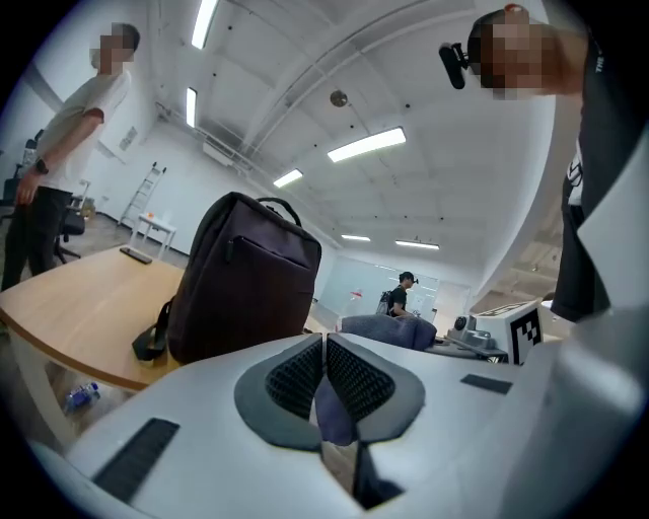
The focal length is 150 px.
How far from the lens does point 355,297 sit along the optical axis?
29.58 inches

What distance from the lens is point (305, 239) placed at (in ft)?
1.438

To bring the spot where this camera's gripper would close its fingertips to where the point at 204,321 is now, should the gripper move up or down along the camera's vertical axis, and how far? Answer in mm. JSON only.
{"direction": "down", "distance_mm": 60}

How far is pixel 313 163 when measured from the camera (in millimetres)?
3716

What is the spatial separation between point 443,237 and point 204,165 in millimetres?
7607

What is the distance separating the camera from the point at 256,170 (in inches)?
156.89

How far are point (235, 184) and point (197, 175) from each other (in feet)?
3.827

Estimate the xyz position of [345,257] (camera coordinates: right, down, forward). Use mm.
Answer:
(855, -62, 6673)

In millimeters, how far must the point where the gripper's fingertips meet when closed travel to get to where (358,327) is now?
55

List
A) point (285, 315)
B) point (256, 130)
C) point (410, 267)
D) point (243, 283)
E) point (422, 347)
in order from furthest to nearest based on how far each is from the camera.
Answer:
point (410, 267) > point (256, 130) > point (285, 315) > point (243, 283) > point (422, 347)

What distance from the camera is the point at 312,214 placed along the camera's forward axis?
557.5 cm

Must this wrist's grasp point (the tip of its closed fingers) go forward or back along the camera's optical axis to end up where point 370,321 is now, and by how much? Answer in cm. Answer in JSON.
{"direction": "forward", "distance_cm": 4.4}

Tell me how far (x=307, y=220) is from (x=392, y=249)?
338.3cm

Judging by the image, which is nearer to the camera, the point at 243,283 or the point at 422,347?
the point at 422,347

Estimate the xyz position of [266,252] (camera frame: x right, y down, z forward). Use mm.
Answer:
(-122, -13, 302)

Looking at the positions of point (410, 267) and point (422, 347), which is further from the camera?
point (410, 267)

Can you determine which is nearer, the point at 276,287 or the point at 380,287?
the point at 276,287

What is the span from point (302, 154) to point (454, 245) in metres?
5.462

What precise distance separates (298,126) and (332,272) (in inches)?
213.60

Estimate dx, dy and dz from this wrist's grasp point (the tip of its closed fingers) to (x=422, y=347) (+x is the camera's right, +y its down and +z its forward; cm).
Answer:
(8.4, 3.0, 1.1)

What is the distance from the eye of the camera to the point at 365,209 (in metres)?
4.939

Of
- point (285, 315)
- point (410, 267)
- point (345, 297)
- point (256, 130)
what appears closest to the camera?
point (285, 315)

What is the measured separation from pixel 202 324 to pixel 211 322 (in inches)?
0.68

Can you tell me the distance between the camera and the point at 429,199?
319.4 cm

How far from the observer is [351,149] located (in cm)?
189.6

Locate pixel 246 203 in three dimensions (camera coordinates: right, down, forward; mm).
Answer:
(-177, -127, 313)

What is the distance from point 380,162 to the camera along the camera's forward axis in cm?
288.3
